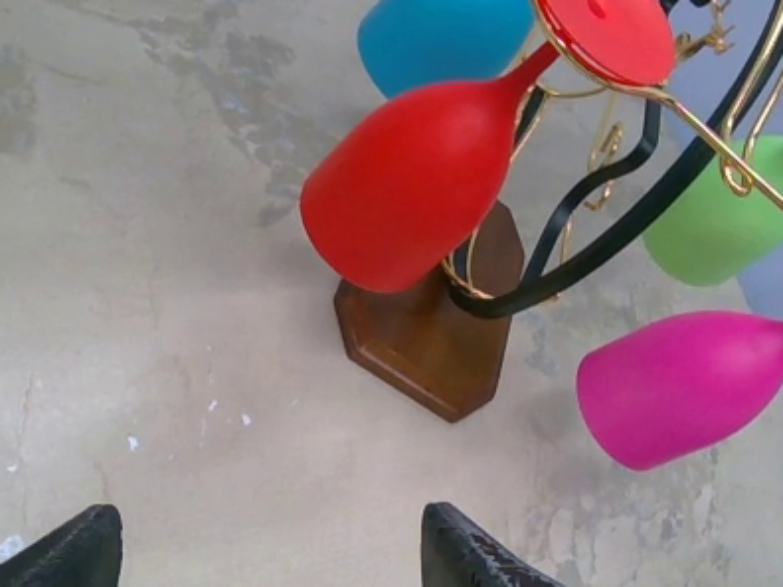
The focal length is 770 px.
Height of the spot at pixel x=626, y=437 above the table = 11.4 cm.
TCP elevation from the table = 25.9 cm.
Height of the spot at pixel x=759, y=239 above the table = 17.9 cm.
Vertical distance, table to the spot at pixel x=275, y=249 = 0.0 cm.
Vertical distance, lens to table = 39.0 cm.
